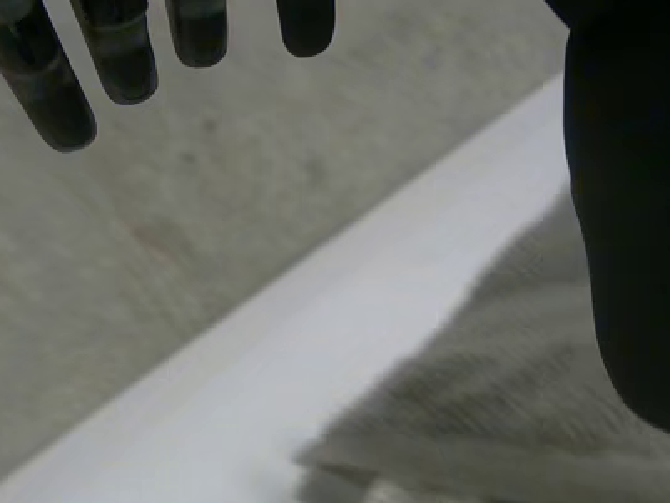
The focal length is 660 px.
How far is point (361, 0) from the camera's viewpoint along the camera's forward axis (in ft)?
2.48

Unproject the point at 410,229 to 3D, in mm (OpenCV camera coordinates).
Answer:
(72, -20, 633)

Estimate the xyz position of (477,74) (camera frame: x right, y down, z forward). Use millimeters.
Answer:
(174, -215, 822)

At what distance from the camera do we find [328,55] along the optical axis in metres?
0.73

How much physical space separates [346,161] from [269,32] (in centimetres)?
15.6

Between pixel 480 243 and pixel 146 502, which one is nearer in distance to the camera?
pixel 146 502

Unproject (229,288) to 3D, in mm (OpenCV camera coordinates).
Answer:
(-108, 39, 675)

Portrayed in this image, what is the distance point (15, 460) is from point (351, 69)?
0.53 m

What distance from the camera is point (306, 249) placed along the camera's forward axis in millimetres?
713

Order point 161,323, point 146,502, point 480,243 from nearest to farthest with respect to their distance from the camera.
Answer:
point 146,502
point 480,243
point 161,323

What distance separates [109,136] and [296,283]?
0.23m

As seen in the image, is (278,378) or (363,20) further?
(363,20)

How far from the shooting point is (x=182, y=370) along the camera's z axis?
591 mm

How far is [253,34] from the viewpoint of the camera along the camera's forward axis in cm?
69.6

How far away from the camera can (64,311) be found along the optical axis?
0.60 meters

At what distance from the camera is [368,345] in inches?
18.31

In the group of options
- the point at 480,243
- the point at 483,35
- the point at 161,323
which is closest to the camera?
the point at 480,243

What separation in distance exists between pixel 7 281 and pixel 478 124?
0.56 meters

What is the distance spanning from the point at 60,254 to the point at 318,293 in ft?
0.79

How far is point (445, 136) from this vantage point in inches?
31.43

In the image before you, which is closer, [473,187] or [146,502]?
[146,502]

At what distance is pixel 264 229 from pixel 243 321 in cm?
11.1

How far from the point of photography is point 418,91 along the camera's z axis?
0.78 m
